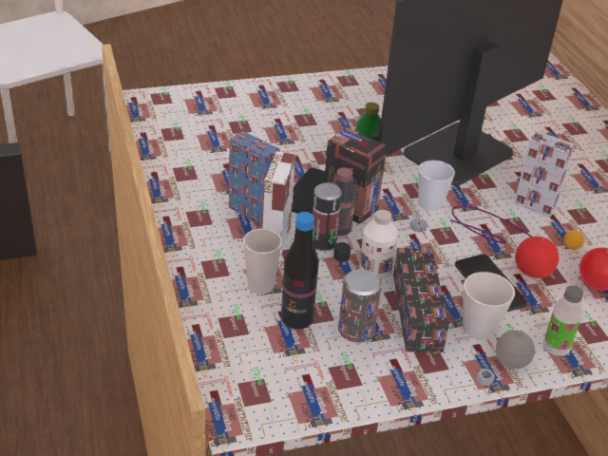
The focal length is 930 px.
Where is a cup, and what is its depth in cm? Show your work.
Position in the image: (433, 183)
Edges: (436, 161), (436, 210)
Apparent size = 210 - 161 = 49 px
Real size: about 10.4 cm
Depth = focal length * real size / apparent size = 930 * 10.4 / 49 = 197.4 cm
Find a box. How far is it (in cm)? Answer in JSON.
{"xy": [279, 195], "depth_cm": 171.6}
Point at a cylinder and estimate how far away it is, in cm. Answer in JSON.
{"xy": [342, 252], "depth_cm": 179.0}
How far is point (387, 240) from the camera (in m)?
1.72
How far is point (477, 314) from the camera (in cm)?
161.9
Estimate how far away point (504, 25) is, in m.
1.97
